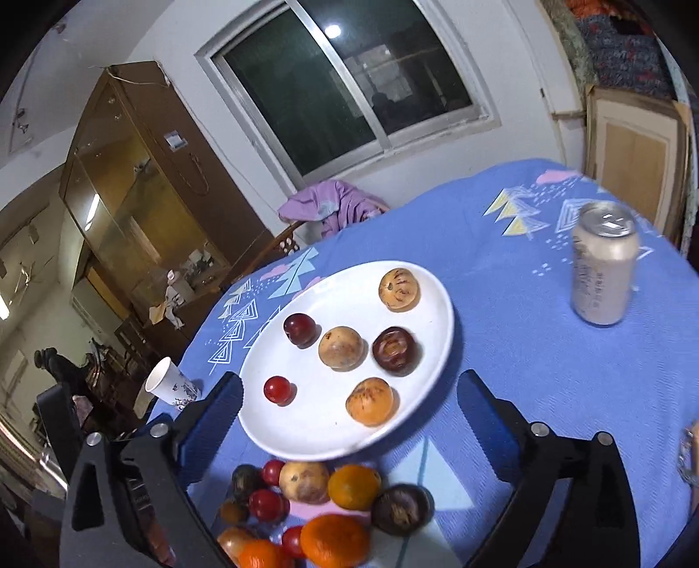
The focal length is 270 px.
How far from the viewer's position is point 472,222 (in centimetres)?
36.6

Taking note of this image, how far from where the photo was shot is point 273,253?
1294 mm

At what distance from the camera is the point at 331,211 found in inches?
41.57

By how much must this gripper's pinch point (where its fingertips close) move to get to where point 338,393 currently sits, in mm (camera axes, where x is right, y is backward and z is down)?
(-14, -127, 58)

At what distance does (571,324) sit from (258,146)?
59.93 inches

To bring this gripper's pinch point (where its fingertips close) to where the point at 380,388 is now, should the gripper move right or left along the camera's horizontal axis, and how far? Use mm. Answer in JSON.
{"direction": "right", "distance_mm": 21}

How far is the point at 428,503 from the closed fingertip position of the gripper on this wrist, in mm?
110

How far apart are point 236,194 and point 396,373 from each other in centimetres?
144.2

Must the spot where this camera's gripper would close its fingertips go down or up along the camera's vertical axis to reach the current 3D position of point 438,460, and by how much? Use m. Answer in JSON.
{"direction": "down", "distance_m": 0.085}

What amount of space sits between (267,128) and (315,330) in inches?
55.31

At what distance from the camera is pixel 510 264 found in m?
0.271

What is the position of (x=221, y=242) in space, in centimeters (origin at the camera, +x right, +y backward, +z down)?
(-63.1, -117.9, -27.0)

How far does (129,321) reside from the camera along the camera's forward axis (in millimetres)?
1422

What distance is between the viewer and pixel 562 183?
302 millimetres

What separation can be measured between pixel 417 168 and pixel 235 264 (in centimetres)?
99.8

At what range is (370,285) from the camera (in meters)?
0.347

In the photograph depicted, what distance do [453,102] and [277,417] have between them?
1.455 meters

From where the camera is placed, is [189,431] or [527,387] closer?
[189,431]

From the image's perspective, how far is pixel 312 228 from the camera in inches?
57.61

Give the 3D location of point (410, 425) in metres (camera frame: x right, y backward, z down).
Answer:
(0.049, -0.201, 0.105)

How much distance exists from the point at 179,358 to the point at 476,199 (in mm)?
1944

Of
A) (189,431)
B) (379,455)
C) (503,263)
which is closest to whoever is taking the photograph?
(189,431)

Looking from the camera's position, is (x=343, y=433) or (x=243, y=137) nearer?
(x=343, y=433)

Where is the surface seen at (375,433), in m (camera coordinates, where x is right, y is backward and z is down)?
(0.017, -0.171, 0.095)

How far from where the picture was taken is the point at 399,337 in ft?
0.792

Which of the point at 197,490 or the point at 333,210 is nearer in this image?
the point at 197,490

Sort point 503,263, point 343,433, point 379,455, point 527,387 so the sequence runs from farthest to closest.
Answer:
point 503,263
point 343,433
point 379,455
point 527,387
